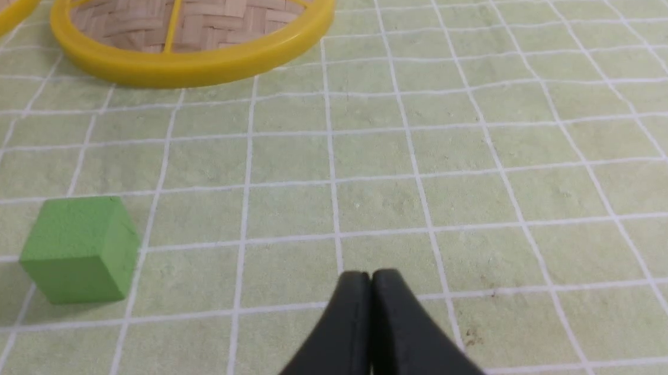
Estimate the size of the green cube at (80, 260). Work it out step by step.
Physical span ≈ 4.8 cm
Endpoints: (77, 198), (82, 302)
Apparent span = √((82 - 77)² + (302 - 198)²) = 104 px
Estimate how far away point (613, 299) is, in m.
0.245
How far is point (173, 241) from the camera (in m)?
0.273
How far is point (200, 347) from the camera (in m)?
0.232
